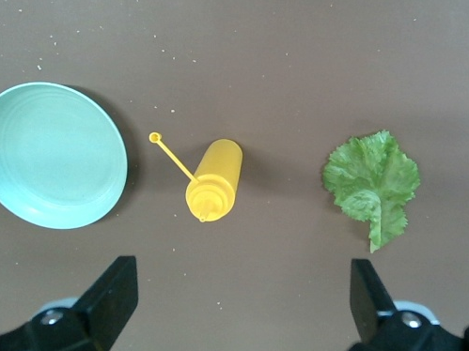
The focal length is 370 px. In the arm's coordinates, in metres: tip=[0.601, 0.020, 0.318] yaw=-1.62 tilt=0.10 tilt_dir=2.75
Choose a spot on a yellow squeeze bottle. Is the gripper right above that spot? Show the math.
Yellow squeeze bottle: pixel (215, 180)
Where the gripper would land: (268, 130)
Gap right in the picture ≈ -0.046 m
Gap up in the picture ≈ -0.022 m
Picture right, in the arm's axes = (cos(yaw), sin(yaw)) = (cos(-1.62), sin(-1.62)) = (-0.049, -0.999)
Picture up, in the arm's axes = (-sin(yaw), cos(yaw)) = (0.999, -0.049)
Move = gap right * picture right + gap up * picture up = -0.046 * (-0.049, -0.999) + (-0.022) * (0.999, -0.049) = (-0.020, 0.047) m
New position = tip + move = (0.601, 0.020) + (-0.020, 0.047) = (0.581, 0.067) m
Length of the move = sqrt((-0.020)^2 + 0.047^2) = 0.051 m
Lined up (within 0.02 m)? 0.051 >= 0.02, so no
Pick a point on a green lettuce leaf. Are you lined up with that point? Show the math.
Green lettuce leaf: pixel (372, 180)
Where the gripper would land: (268, 130)
Gap right in the picture ≈ 0.137 m
Gap up in the picture ≈ -0.066 m
Picture right, in the arm's axes = (cos(yaw), sin(yaw)) = (cos(-1.62), sin(-1.62)) = (-0.049, -0.999)
Picture up, in the arm's axes = (-sin(yaw), cos(yaw)) = (0.999, -0.049)
Move = gap right * picture right + gap up * picture up = 0.137 * (-0.049, -0.999) + (-0.066) * (0.999, -0.049) = (-0.073, -0.134) m
New position = tip + move = (0.601, 0.020) + (-0.073, -0.134) = (0.528, -0.114) m
Length of the move = sqrt((-0.073)^2 + (-0.134)^2) = 0.153 m
Lined up (within 0.02 m)? 0.153 >= 0.02, so no
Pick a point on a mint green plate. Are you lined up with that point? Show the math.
Mint green plate: pixel (51, 154)
Where the gripper would land: (268, 130)
Gap right in the picture ≈ -0.294 m
Gap up in the picture ≈ -0.031 m
Picture right, in the arm's axes = (cos(yaw), sin(yaw)) = (cos(-1.62), sin(-1.62)) = (-0.049, -0.999)
Picture up, in the arm's axes = (-sin(yaw), cos(yaw)) = (0.999, -0.049)
Move = gap right * picture right + gap up * picture up = -0.294 * (-0.049, -0.999) + (-0.031) * (0.999, -0.049) = (-0.017, 0.295) m
New position = tip + move = (0.601, 0.020) + (-0.017, 0.295) = (0.584, 0.315) m
Length of the move = sqrt((-0.017)^2 + 0.295^2) = 0.295 m
Lined up (within 0.02 m)? 0.295 >= 0.02, so no
